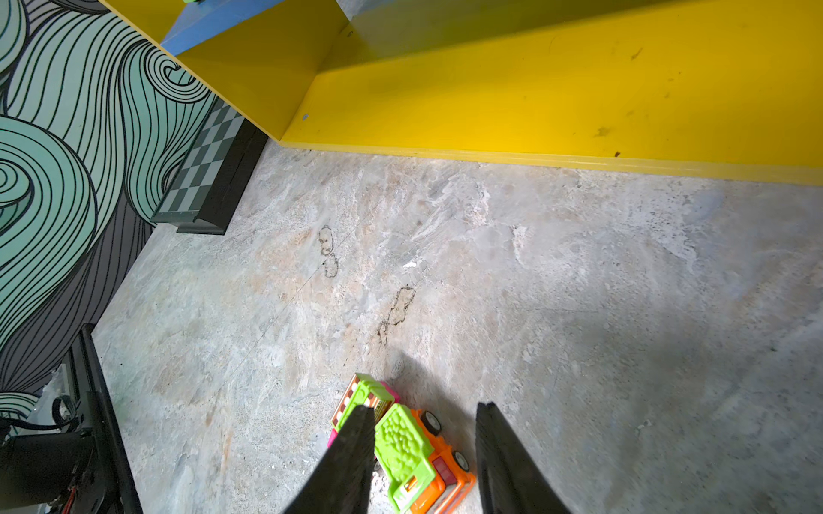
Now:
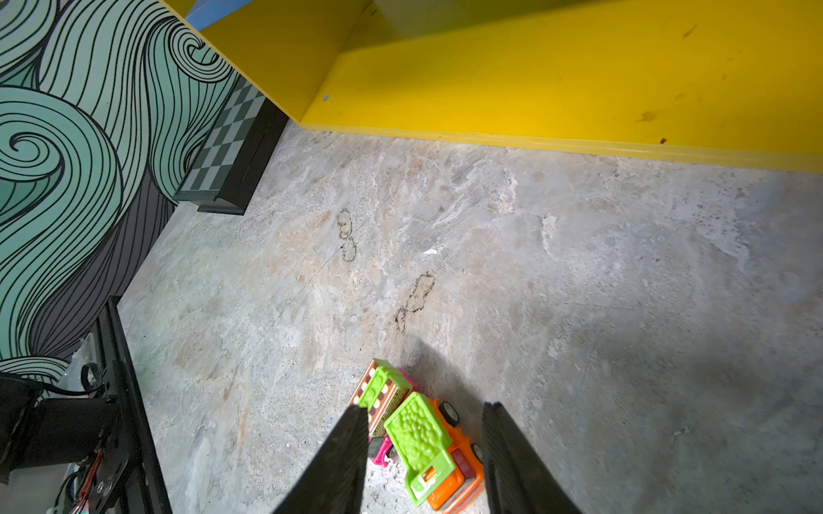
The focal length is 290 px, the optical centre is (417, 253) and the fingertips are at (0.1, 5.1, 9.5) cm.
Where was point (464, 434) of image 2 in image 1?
[445, 442]
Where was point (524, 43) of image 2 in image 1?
[491, 64]
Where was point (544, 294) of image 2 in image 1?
[517, 301]
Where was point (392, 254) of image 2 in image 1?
[373, 269]
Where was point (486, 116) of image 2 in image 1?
[458, 133]
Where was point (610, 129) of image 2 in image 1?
[571, 143]
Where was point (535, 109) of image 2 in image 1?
[503, 126]
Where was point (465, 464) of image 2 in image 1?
[446, 471]
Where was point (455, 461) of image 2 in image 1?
[436, 469]
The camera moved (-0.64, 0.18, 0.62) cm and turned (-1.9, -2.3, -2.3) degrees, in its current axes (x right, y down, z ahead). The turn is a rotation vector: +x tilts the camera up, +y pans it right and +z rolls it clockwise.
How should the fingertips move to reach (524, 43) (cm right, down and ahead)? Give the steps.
Match in image 1: (491, 64)
Lens distortion: small
Corrected for the turn = (491, 64) rotated by (1.9, 2.3, 2.3) degrees = (513, 51)
Disparity in x = 513 - 524 = -11 px
Pixels from centre = 513 - 417 = 96 px
Depth = (focal length * move right - pixels from centre * move ahead) / disparity = (290 * (-0.64) - 96 * 0.62) / (-11) = (-185.6 - 59.52) / (-11) = -245.12 / (-11) = 22.3 cm
Right of the camera ≈ 8.2 cm
Down from the camera ≈ -15.1 cm
Offset = (right, down, depth) - fingertips = (8.2, -15.1, 22.3) - (0.1, 5.1, 9.5) = (8.1, -20.2, 12.8) cm
If I closed now, would that point be between the fingertips? no
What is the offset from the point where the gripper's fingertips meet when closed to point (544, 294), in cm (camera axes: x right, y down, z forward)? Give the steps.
Match in image 1: (517, 301)
Lens distortion: small
Corrected for the turn = (517, 301) rotated by (1.9, 2.3, 2.3) degrees = (528, 296)
Disparity in x = 528 - 544 = -16 px
Pixels from centre = 528 - 417 = 111 px
Depth = (focal length * move right - pixels from centre * move ahead) / disparity = (290 * (-0.64) - 111 * 0.62) / (-16) = (-185.6 - 68.82) / (-16) = -254.42 / (-16) = 15.9 cm
Right of the camera ≈ 6.9 cm
Down from the camera ≈ 2.1 cm
Offset = (right, down, depth) - fingertips = (6.9, 2.1, 15.9) - (0.1, 5.1, 9.5) = (6.8, -3.0, 6.4) cm
If I closed now, would that point be between the fingertips? no
